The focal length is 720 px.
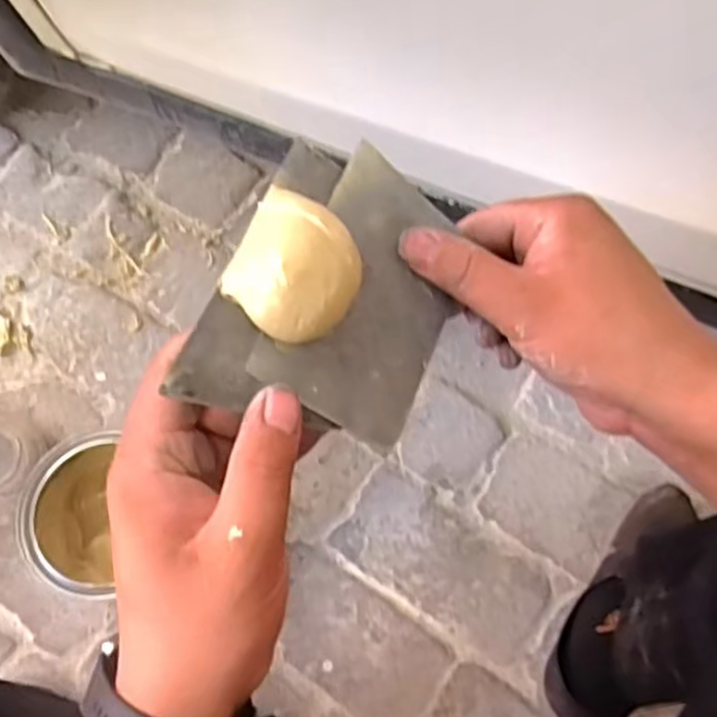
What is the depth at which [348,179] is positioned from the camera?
0.335 m

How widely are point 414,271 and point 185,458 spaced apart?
0.135 m

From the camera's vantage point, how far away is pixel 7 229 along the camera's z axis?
94.5 cm

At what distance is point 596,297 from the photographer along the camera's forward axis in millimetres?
296

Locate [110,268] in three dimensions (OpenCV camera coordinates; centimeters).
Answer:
(-31.7, -11.5, 92.0)

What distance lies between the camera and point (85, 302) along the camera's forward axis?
0.906 meters

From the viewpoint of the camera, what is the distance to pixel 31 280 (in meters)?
0.917

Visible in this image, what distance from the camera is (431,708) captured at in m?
0.746

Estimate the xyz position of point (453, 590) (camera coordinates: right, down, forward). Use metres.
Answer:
(0.105, 0.255, 0.791)

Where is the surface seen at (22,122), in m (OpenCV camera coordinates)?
(-0.465, -0.326, 0.994)

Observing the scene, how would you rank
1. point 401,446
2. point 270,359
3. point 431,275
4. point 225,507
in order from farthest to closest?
1. point 401,446
2. point 431,275
3. point 270,359
4. point 225,507

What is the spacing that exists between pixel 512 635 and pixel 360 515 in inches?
8.10

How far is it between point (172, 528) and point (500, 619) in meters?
0.607

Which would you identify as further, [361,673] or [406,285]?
[361,673]

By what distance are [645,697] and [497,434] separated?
1.038 ft

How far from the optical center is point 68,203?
3.128 feet

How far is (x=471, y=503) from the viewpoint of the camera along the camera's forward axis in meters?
0.817

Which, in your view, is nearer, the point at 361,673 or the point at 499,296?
the point at 499,296

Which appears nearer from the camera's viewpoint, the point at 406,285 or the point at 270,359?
the point at 270,359

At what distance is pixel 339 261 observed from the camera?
11.56 inches

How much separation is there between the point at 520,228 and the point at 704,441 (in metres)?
0.121

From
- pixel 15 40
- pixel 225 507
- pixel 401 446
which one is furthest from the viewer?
pixel 401 446

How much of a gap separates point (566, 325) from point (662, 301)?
43 millimetres
